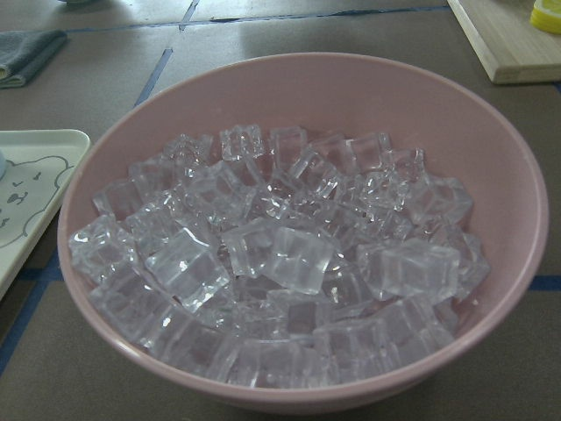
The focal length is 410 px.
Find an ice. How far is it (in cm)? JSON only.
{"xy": [301, 256], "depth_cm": 18.0}
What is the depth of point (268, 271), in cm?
17.7
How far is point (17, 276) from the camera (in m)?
0.274
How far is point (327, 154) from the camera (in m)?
0.254
